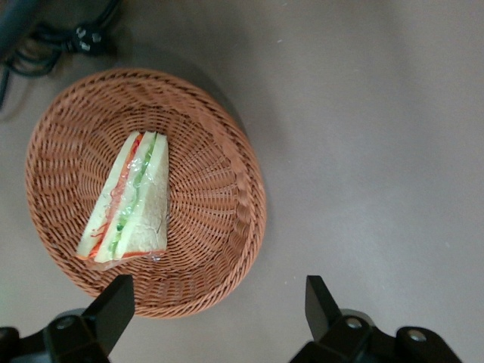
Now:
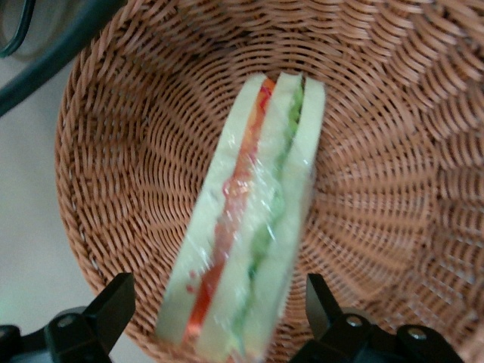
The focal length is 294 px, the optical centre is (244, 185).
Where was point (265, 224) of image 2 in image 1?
[127, 207]
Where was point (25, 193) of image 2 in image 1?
[4, 208]
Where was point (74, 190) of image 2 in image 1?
[38, 202]
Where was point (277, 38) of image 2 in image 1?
[146, 111]
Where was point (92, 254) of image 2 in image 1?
[52, 239]
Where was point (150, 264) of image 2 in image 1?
hidden
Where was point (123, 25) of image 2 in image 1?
[60, 111]
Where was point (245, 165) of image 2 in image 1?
[122, 181]
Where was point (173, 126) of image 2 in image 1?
[97, 160]
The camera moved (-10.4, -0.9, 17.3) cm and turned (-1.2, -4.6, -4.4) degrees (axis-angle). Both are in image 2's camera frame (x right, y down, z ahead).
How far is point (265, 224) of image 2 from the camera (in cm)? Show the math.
Match in image 1: (127, 207)
Lens distortion: small
With the camera's turn undone = (127, 207) rotated by (1.2, 4.6, 4.4) degrees = (153, 192)
Disparity in x = 153 − 265 = -112 px
Pixels from centre = 153 − 244 = -91 px
Depth = (focal length × move right − pixels from centre × move ahead) / disparity = (294 × (-10.4) − (-91) × 17.3) / (-112) = (-3057.6 − (-1574.3)) / (-112) = -1483.3 / (-112) = 13.2 cm
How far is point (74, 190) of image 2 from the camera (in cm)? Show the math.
Match in image 1: (38, 202)
Lens distortion: small
With the camera's turn undone = (38, 202) rotated by (1.2, 4.6, 4.4) degrees = (71, 181)
Disparity in y = 181 − 190 = -9 px, too small to triangulate
Depth ≈ 21.3 cm
